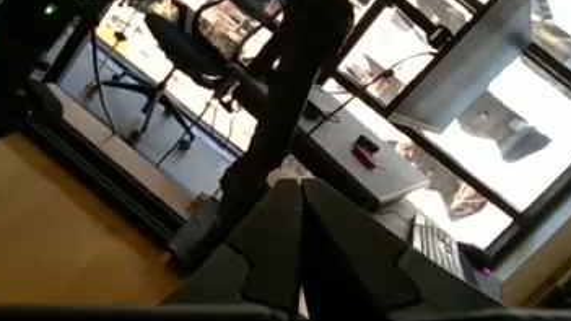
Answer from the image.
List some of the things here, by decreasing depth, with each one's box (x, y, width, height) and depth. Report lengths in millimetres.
1. black computer mouse: [457, 241, 38, 31]; 1424 mm
2. white desk: [229, 65, 200, 144]; 1100 mm

